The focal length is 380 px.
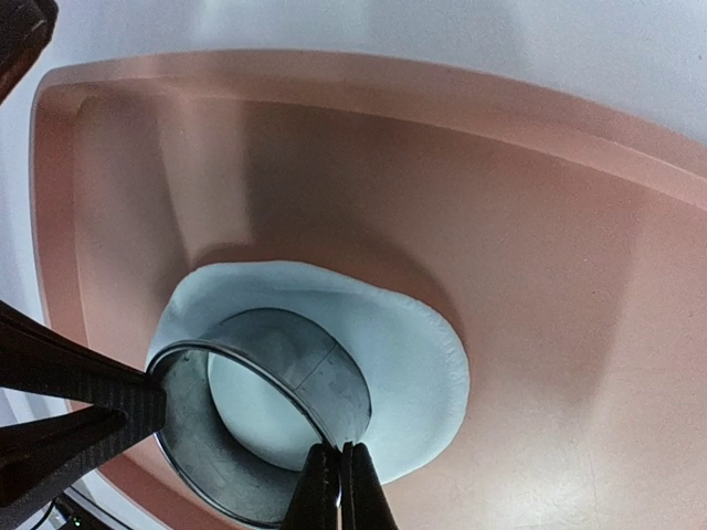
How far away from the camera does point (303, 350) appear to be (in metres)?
0.105

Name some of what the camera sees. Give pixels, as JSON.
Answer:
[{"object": "metal ring cutter", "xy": [320, 380]}]

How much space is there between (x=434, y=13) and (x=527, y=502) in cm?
16.3

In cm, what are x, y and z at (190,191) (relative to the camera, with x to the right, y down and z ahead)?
(-5.3, -2.5, 12.1)

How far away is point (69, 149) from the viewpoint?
13.9 cm

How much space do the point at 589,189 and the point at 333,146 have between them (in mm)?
68

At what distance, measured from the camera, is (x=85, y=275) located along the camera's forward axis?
157 mm

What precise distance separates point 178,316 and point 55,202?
93mm

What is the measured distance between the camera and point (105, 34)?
0.442ft

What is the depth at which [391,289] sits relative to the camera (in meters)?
0.105

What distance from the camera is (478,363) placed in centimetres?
10.2

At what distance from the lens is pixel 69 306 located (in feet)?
0.520

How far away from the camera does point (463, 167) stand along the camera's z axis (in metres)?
0.090

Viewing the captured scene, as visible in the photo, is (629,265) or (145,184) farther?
(145,184)

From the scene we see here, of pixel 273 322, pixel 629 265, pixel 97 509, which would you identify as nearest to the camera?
pixel 629 265

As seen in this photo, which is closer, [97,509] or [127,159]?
[127,159]

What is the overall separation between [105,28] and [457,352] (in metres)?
0.205

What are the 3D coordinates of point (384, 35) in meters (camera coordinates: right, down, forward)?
(0.012, -0.068, 0.099)
